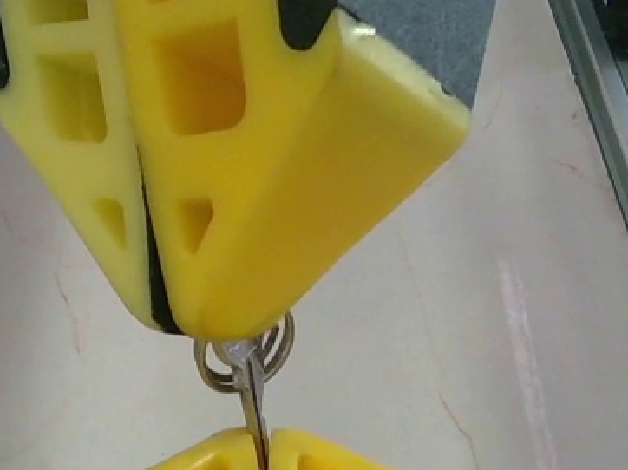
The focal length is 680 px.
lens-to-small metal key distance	9 centimetres.
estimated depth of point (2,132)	29 centimetres.
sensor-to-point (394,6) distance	6 centimetres.
